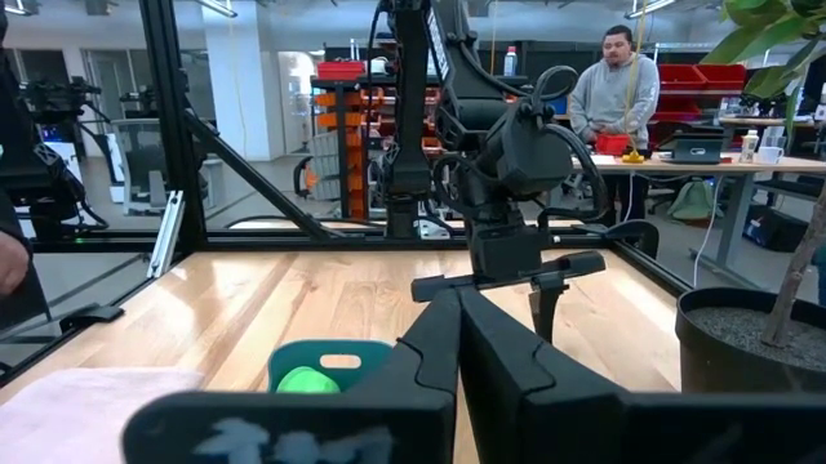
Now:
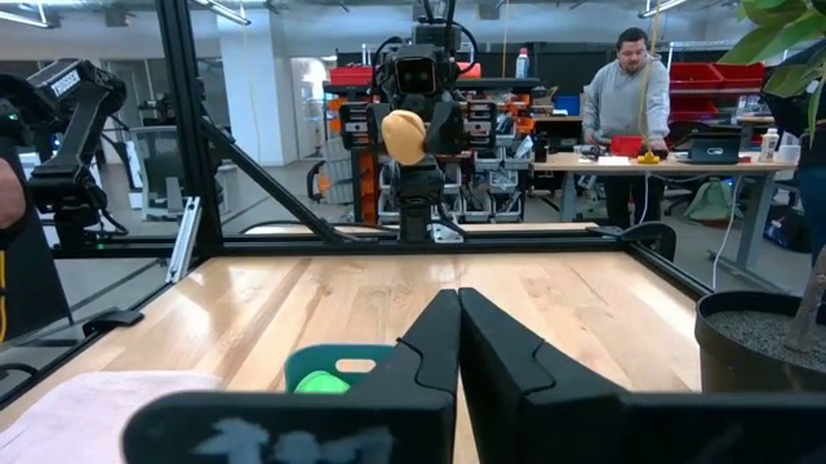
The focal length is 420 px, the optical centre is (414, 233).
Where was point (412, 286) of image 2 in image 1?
[398, 282]
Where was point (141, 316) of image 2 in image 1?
[121, 312]
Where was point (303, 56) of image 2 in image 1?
[291, 49]
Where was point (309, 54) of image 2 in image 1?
[296, 48]
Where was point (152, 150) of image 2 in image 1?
[135, 143]
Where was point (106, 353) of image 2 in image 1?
[84, 350]
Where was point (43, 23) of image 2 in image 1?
[20, 10]
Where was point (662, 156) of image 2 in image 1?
[647, 156]
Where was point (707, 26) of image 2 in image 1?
[692, 28]
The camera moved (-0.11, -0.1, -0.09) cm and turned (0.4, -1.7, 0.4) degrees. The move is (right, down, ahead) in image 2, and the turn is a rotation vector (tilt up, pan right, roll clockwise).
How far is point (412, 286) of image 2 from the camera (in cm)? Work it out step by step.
Match in image 1: (398, 282)
Lens distortion: small
With the camera's turn undone = (398, 282) rotated by (-0.4, 1.7, -0.4) degrees = (411, 285)
Disparity in x = 411 - 412 = -1 px, too small to triangulate
Estimated depth ~ 59.3 cm
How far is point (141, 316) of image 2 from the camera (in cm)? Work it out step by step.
Match in image 1: (121, 312)
Lens distortion: small
With the camera's turn undone = (121, 312) rotated by (-0.4, 1.7, -0.4) degrees = (139, 315)
Disparity in x = 139 - 141 = -2 px, too small to triangulate
Estimated depth ~ 51.1 cm
